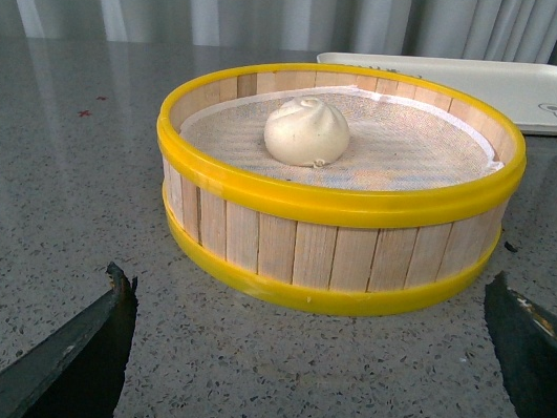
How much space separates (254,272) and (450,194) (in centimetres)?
9.7

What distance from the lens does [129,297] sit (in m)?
0.094

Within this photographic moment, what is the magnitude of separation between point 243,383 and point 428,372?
0.262 ft

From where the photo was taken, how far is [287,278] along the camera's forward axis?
0.655 ft

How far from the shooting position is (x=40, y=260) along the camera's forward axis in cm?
22.5

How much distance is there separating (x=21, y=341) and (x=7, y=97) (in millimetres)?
367

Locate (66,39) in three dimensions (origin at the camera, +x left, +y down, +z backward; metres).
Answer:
(0.367, -0.294, -0.712)

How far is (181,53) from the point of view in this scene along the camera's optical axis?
67.5 centimetres

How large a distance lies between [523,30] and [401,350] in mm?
715

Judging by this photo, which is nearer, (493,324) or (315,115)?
(493,324)

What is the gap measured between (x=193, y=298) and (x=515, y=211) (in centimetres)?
23.8

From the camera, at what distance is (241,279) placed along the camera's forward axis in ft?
0.688

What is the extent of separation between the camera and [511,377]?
3.58 inches

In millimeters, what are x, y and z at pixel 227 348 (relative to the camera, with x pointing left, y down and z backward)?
(23, 62, -185)

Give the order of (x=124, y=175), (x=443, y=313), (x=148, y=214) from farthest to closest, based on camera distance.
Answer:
(x=124, y=175) > (x=148, y=214) > (x=443, y=313)

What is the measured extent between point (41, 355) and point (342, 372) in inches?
5.32

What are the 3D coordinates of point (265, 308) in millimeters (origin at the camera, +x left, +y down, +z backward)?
(6, 49, -208)

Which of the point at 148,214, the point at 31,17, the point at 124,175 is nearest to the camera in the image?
the point at 148,214

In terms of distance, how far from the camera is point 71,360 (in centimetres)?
7.1

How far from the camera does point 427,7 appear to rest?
2.302 ft

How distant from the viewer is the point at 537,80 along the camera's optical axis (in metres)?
0.640

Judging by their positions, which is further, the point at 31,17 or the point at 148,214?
the point at 31,17

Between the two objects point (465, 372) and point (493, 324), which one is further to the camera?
point (465, 372)
